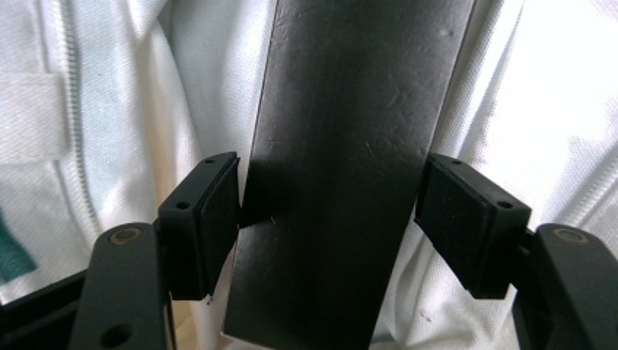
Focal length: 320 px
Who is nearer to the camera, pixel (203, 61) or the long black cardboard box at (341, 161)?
long black cardboard box at (341, 161)
